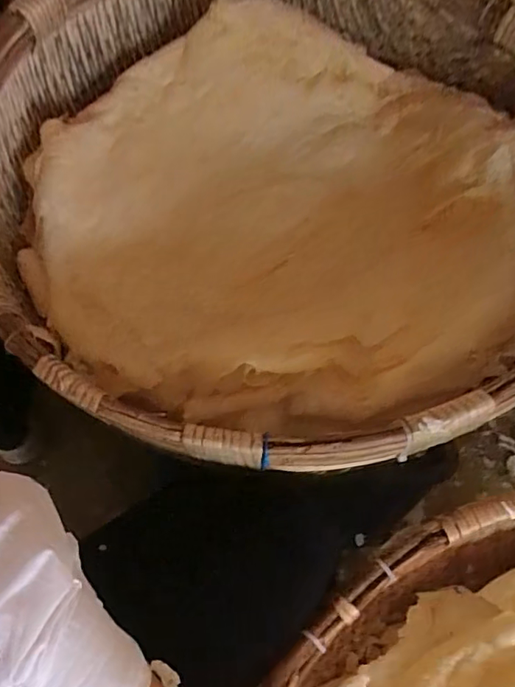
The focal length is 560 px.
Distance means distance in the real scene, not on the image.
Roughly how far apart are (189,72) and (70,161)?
21.2 cm

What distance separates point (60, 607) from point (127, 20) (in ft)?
2.63

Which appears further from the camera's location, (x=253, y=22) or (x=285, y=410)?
(x=253, y=22)

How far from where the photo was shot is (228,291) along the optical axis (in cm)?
69.9

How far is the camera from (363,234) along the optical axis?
0.73 m

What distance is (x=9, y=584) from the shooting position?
0.761ft

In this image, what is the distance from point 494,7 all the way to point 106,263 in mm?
564

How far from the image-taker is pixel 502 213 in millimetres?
677

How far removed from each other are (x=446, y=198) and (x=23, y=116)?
518 mm

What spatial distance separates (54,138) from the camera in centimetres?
71.0

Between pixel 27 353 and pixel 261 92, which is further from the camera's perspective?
pixel 261 92

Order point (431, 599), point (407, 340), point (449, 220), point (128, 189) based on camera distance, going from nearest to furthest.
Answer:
point (431, 599)
point (407, 340)
point (449, 220)
point (128, 189)

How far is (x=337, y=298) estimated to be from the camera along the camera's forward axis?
2.213 ft

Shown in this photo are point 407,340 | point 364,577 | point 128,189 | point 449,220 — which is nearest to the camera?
point 364,577

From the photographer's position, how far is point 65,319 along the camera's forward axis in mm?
631

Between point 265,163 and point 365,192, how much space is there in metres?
0.14

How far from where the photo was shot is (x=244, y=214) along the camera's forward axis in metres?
0.78

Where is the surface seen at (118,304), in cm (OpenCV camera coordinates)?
(-16.7, -4.0, 67.2)

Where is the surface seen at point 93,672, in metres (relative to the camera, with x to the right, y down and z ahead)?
(-0.081, 0.163, 0.242)

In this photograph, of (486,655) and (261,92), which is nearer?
(486,655)

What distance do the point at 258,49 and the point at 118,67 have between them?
197mm

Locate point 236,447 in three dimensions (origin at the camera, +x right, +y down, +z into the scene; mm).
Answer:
(-17, 83, 428)

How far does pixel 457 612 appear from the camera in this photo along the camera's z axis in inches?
18.18
